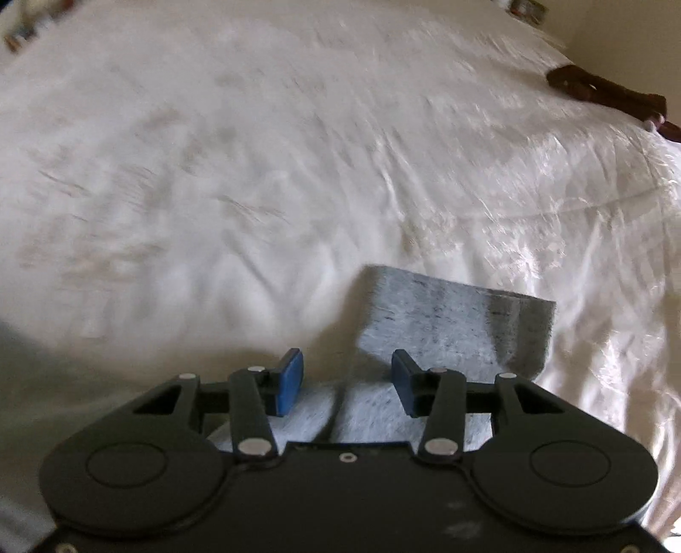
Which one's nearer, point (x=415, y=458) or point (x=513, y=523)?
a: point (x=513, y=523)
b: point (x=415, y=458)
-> a: point (x=513, y=523)
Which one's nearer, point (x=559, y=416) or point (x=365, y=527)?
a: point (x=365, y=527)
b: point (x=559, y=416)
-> a: point (x=365, y=527)
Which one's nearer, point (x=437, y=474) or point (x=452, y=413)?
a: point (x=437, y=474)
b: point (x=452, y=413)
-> a: point (x=437, y=474)
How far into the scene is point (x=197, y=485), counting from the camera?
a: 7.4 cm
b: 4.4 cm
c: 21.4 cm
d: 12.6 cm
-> b: 4.4 cm
